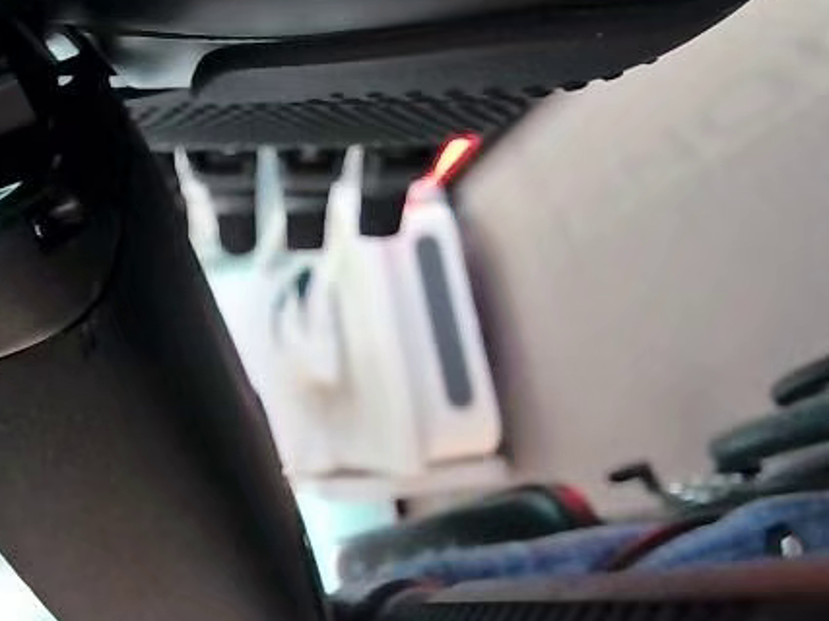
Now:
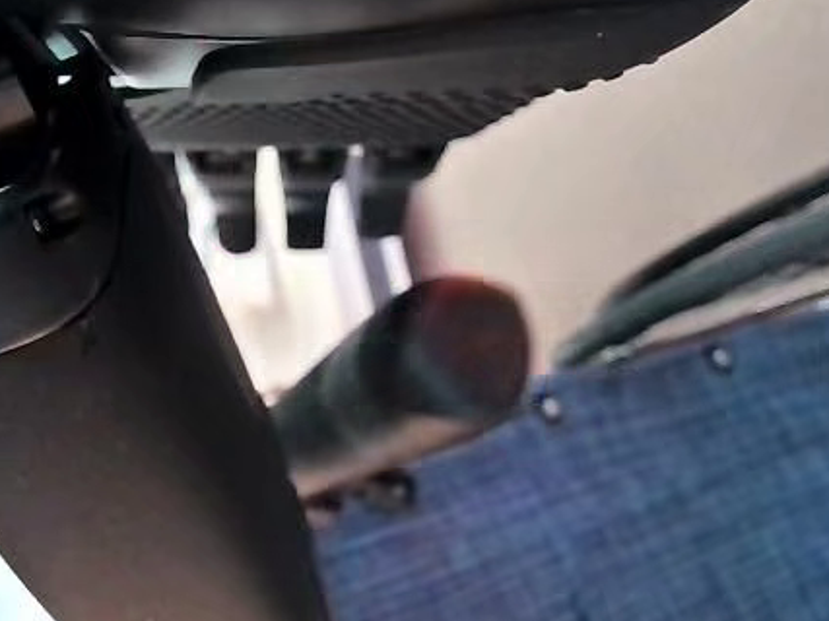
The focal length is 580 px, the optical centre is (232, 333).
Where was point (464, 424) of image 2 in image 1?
moved
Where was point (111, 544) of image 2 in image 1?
on the gripper
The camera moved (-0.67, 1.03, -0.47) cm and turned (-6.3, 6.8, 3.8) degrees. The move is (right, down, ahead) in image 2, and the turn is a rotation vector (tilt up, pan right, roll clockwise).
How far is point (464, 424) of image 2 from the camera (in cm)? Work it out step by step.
In image 1: it moved, so can't triangulate
Estimated depth ≈ 11.7 cm
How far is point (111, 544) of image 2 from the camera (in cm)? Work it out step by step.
In image 1: it moves with the camera, so can't triangulate
Estimated depth ≈ 6.8 cm
